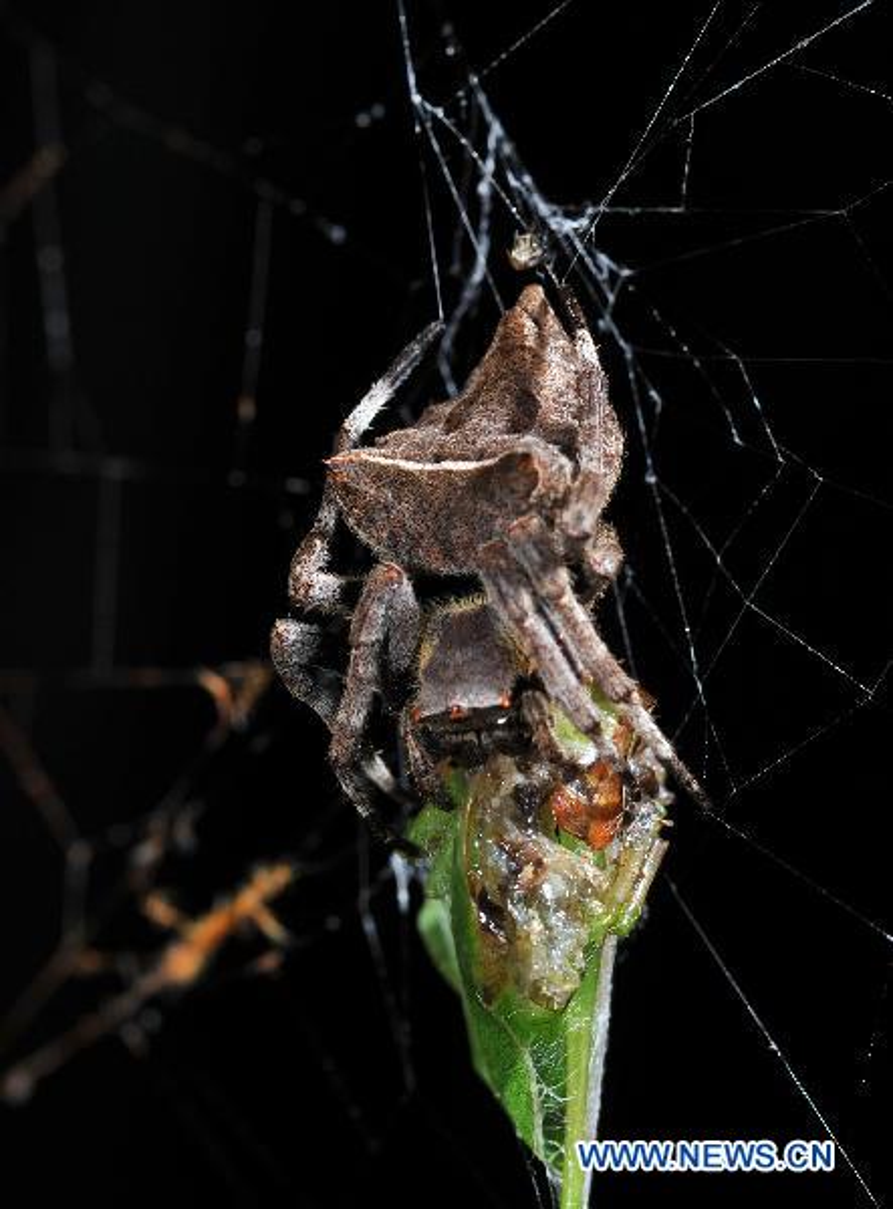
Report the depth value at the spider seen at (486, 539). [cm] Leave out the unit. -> 8.9
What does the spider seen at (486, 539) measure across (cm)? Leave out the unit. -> 1.4
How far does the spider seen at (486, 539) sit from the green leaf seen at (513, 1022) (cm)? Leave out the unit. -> 2.2
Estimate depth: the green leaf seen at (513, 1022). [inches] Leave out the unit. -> 3.4
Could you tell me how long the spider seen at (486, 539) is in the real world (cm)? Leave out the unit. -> 2.7
